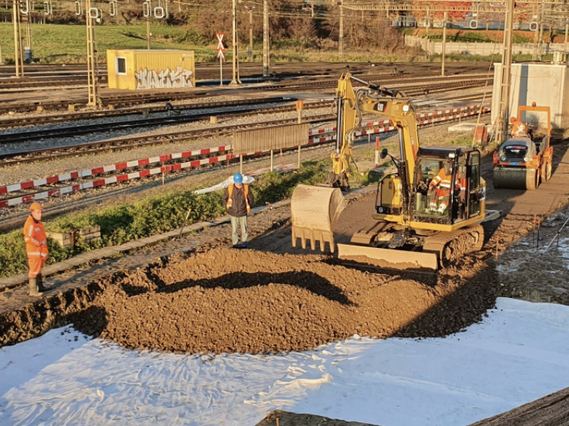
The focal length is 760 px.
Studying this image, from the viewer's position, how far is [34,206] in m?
13.5

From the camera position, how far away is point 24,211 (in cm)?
1892

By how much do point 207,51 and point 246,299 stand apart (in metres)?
68.8

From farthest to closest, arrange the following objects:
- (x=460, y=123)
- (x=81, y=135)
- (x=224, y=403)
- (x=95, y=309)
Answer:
(x=460, y=123), (x=81, y=135), (x=95, y=309), (x=224, y=403)

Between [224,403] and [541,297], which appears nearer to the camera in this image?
[224,403]

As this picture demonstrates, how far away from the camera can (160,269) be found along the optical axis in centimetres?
1482

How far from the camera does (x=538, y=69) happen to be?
116 feet

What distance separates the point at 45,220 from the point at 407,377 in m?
10.8

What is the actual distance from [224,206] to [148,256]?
12.8ft

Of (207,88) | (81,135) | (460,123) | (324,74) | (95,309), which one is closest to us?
(95,309)

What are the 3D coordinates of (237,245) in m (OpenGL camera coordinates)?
(-1.03, -0.72, -16.52)

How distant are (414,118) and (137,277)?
6.48 metres

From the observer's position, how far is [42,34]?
78.0m

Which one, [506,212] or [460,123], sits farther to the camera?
[460,123]

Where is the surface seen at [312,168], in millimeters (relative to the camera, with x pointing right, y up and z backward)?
(864, 1385, -23625)

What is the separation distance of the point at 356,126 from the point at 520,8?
6622 centimetres

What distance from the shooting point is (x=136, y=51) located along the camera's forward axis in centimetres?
4597

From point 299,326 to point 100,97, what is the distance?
97.2 feet

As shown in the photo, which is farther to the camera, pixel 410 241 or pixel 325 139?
pixel 325 139

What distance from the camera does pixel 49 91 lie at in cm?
4428

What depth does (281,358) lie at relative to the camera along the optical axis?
11.4 m

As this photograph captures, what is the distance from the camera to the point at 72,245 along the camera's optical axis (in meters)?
15.9

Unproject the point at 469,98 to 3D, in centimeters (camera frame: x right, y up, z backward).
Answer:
(1149, 712, -4688)
